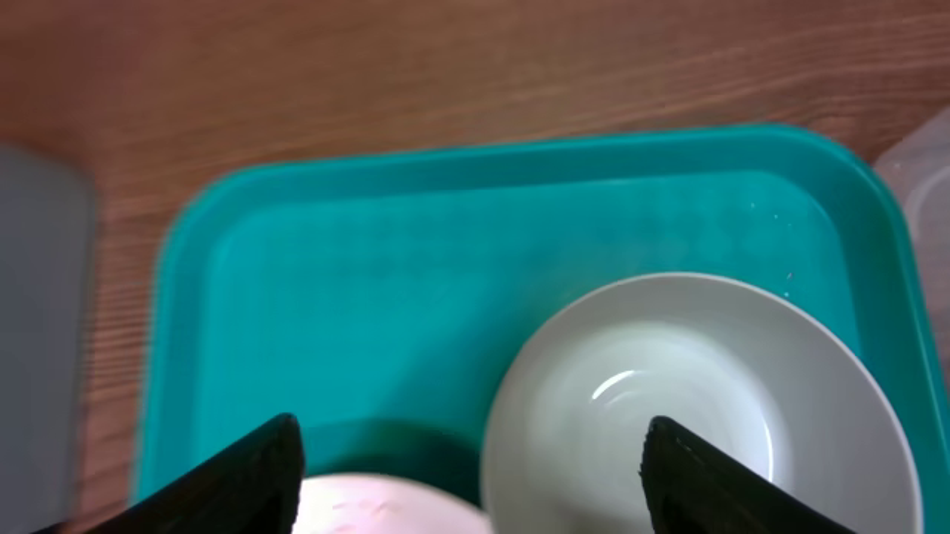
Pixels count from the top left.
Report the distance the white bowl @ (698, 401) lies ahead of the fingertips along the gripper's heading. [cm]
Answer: 7.5cm forward.
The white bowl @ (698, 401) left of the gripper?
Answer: no
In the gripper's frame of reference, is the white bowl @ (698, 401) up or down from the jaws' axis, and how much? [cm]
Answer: 5.3cm down.
